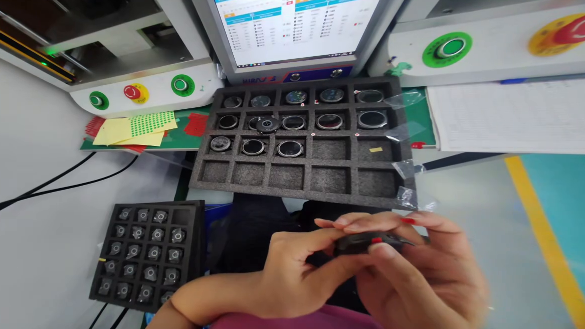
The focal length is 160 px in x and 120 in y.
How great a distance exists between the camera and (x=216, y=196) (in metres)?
1.013

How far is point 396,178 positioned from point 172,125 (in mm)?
487

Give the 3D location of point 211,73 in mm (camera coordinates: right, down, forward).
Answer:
(-173, -263, 319)

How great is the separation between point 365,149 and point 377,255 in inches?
9.49

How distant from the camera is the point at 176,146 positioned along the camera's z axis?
23.16 inches

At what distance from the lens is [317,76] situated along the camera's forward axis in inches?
14.46

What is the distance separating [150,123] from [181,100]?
0.120 m

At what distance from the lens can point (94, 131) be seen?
0.333 meters

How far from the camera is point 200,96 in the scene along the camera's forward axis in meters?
0.337

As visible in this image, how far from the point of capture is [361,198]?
276 mm

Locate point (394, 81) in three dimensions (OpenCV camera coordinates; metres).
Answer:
(0.171, -0.194, 0.356)

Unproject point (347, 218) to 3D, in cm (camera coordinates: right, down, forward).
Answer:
(4.2, 5.9, 14.9)

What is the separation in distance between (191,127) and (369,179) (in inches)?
15.95

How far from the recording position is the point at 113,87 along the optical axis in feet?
0.957

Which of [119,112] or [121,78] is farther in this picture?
[119,112]

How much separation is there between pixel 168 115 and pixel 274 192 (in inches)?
15.04

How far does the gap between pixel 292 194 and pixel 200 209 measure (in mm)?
369

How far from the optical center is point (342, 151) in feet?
1.057

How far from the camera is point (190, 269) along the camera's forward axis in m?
0.380
